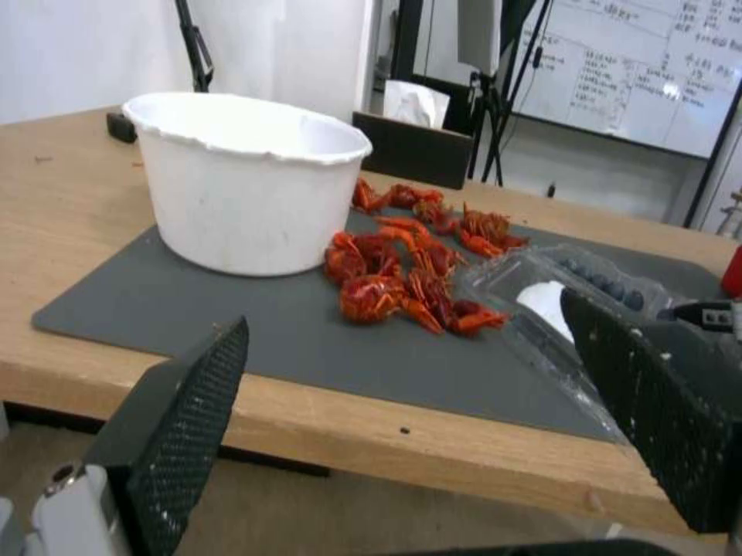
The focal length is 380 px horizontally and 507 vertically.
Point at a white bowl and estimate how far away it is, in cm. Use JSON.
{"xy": [251, 176], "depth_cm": 28.8}
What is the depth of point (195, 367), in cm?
8.8
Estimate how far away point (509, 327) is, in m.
0.328
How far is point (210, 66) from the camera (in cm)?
64.3
